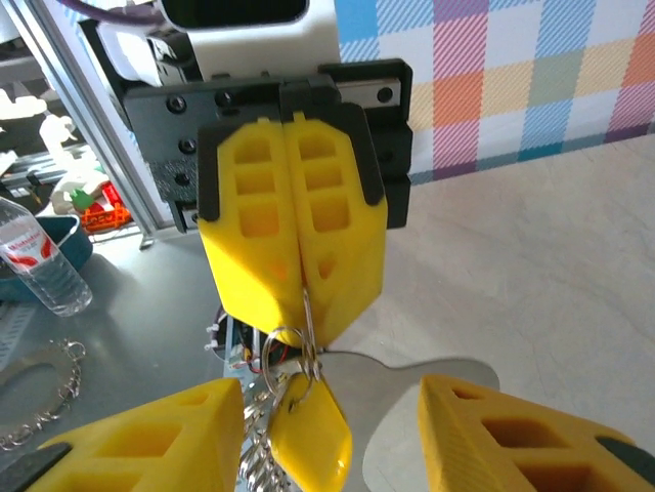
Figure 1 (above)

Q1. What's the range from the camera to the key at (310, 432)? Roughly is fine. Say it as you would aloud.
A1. ten centimetres

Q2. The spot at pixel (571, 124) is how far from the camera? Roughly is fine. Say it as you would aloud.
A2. seventy-seven centimetres

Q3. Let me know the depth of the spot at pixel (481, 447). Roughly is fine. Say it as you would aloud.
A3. six centimetres

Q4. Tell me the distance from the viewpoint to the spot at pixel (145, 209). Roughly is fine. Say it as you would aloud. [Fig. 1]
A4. seventy-five centimetres

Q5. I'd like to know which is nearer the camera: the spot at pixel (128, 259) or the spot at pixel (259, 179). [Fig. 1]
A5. the spot at pixel (259, 179)

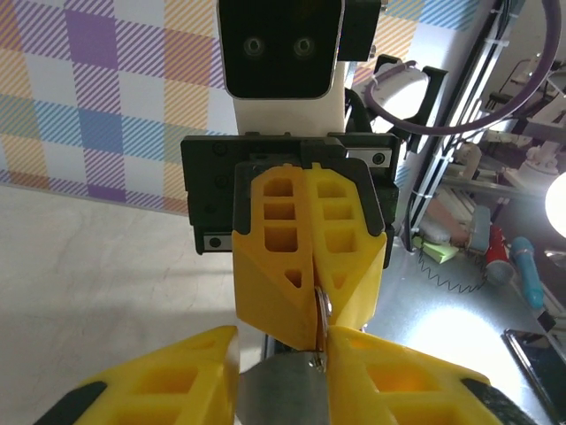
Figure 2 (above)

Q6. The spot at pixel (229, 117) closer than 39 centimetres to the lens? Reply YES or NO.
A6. NO

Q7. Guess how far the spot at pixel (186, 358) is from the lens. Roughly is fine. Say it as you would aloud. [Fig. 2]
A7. seven centimetres

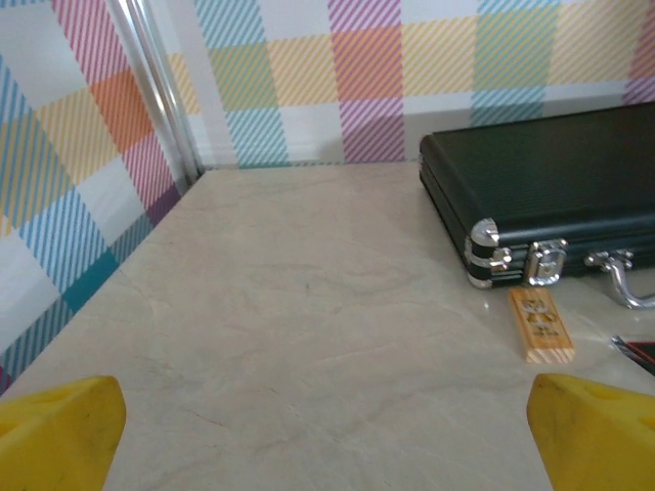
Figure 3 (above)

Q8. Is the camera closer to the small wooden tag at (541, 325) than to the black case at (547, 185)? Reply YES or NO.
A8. YES

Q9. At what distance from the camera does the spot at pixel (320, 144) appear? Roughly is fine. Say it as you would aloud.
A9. sixty centimetres

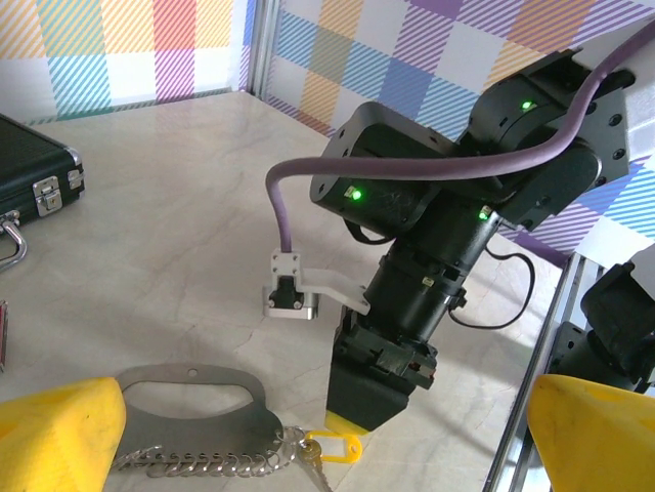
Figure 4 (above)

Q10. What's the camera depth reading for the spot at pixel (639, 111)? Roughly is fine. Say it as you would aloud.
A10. twenty centimetres

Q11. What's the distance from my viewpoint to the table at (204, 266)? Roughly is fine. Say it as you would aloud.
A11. forty-four centimetres

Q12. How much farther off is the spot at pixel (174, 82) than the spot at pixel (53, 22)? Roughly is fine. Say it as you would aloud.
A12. twenty-one centimetres

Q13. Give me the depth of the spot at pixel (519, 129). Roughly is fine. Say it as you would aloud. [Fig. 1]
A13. seventy-six centimetres

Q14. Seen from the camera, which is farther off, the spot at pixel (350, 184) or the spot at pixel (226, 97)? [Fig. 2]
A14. the spot at pixel (226, 97)

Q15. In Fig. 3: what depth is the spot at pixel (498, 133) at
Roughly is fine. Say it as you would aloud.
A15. forty-three centimetres

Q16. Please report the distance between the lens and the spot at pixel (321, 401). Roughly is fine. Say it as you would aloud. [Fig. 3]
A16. twenty-seven centimetres

